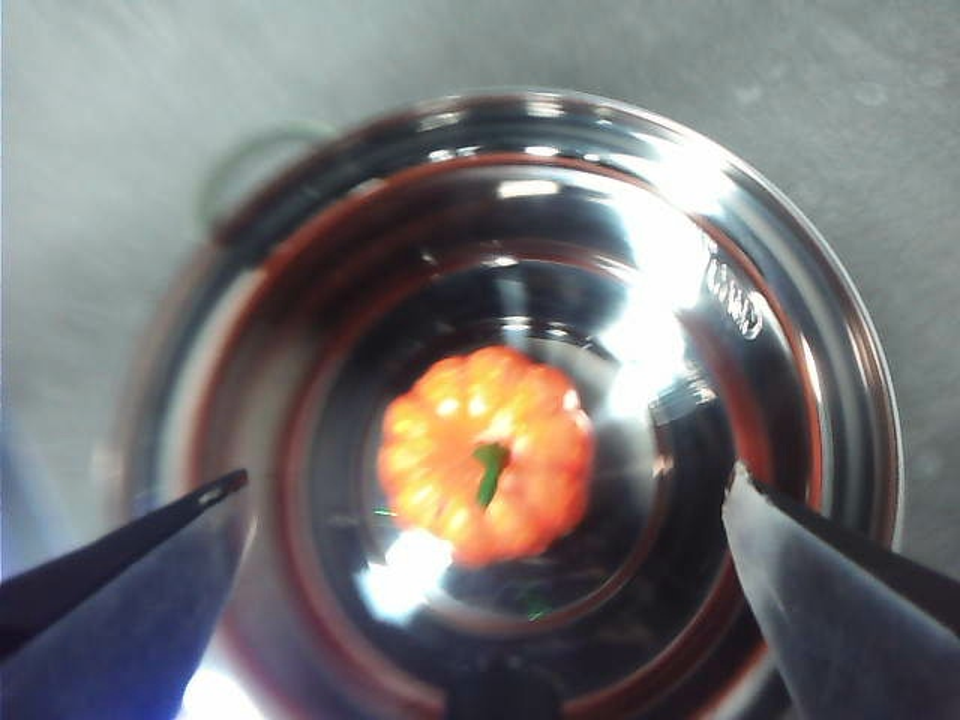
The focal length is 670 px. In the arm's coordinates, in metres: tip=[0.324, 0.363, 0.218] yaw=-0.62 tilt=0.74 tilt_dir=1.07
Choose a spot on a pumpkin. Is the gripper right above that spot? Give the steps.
Pumpkin: pixel (486, 453)
Where the gripper would land: (531, 563)
Gap right in the image: about -0.009 m
Gap up in the image: about 0.027 m
Image right, in the arm's axes = (cos(yaw), sin(yaw)) = (cos(-0.62), sin(-0.62)) = (0.814, -0.581)
Image up, in the arm's axes = (-sin(yaw), cos(yaw)) = (0.581, 0.814)
Move = gap right * image right + gap up * image up = -0.009 * (0.814, -0.581) + 0.027 * (0.581, 0.814) = (0.008, 0.027) m
Goal = tip + move = (0.324, 0.363) + (0.008, 0.027) = (0.332, 0.390) m
Distance to move = sqrt(0.008^2 + 0.027^2) = 0.028 m
Lined up (within 0.02 m)? 0.028 >= 0.02, so no
